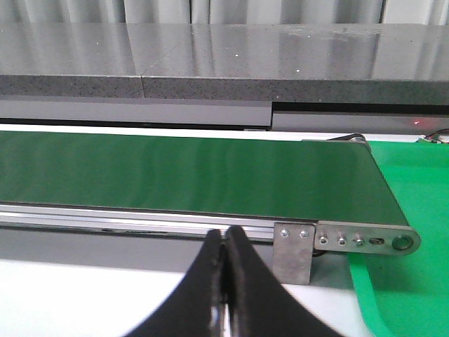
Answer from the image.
the green tray at (414, 203) side relative to gripper (left/right) ... right
jaw tips to the green tray at (414, 203) forward along the tool axis (inches) ... 11
